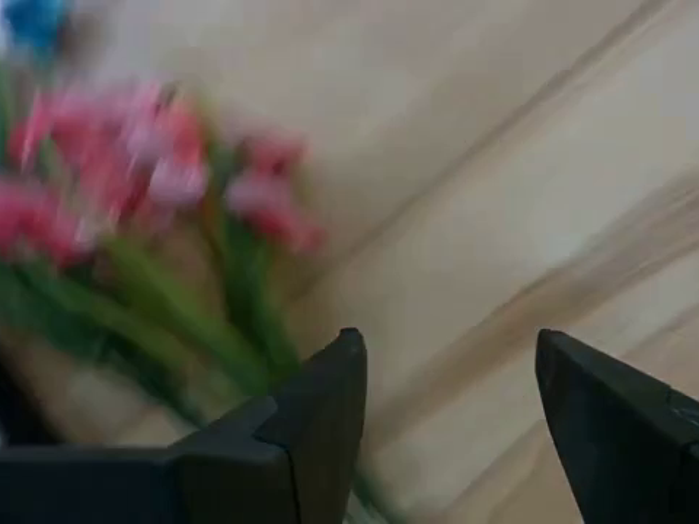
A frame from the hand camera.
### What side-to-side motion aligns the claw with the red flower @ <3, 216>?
Probably 13.3 centimetres left.

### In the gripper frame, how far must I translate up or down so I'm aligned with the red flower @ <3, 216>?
Go 2.1 centimetres up.

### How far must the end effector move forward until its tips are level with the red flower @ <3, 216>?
4.0 centimetres from the fingertips.

